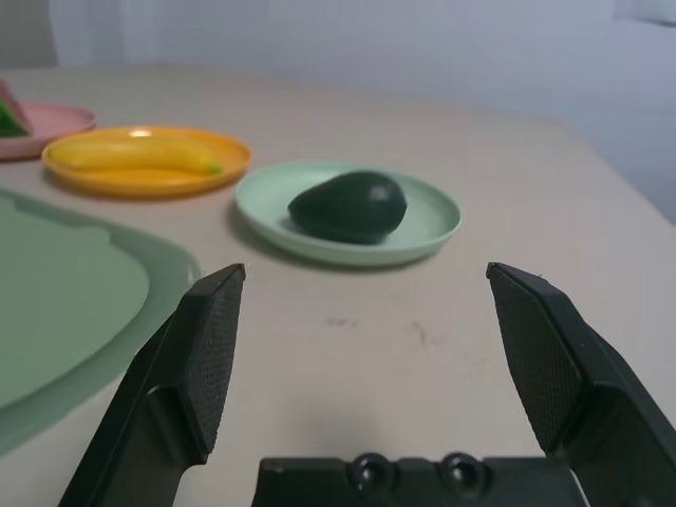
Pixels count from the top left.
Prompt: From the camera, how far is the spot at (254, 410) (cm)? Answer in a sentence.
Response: The spot at (254, 410) appears at a camera distance of 17.4 cm.

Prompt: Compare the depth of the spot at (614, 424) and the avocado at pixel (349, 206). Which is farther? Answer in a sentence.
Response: From the camera's viewpoint, the farther of the spot at (614, 424) and the avocado at pixel (349, 206) is the avocado at pixel (349, 206).

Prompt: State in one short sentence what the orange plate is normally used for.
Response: It is normally used for holding or serving food.

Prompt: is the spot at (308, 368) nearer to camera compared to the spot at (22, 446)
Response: no

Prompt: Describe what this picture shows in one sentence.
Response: A black two-fingered gripper faces a pale tabletop with pink, orange and light green plates holding food items, and a green tray-like object on the left.

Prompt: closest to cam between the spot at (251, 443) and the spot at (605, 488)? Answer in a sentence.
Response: The nearer to the camera, of the spot at (251, 443) and the spot at (605, 488), is the spot at (605, 488).

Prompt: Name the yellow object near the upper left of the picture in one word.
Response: Banana

